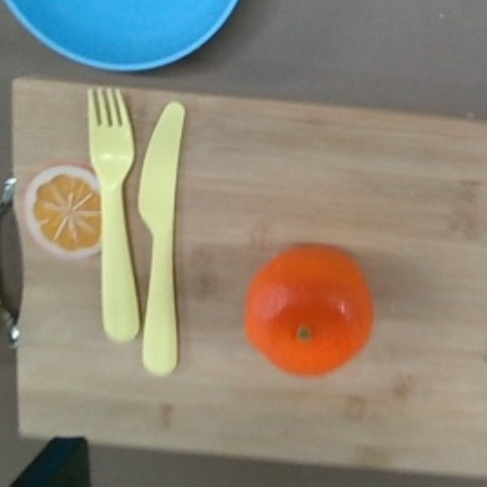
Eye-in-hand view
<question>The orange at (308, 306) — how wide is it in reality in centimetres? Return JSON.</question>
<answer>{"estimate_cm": 7.0}</answer>
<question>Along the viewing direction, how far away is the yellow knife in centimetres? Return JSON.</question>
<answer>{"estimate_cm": 41.8}</answer>
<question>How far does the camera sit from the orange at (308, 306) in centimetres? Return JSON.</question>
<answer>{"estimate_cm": 38.3}</answer>
